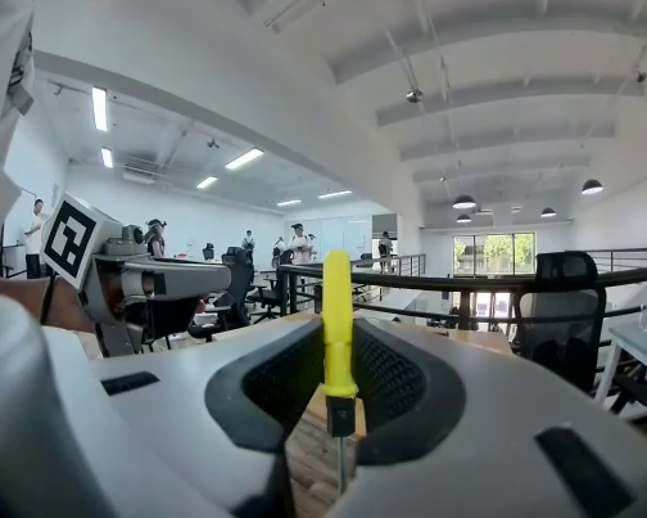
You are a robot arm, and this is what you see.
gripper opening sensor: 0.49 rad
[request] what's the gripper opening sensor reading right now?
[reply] 0.49 rad
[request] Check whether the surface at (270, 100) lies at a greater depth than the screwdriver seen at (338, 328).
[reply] Yes
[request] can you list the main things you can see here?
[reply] screwdriver, gripper, office chairs, people, railing, lamps, windows
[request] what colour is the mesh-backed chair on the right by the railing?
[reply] the chair is black.
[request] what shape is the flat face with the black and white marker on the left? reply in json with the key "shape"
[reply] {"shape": "square"}
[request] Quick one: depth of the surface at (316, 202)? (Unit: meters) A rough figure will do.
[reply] 6.0
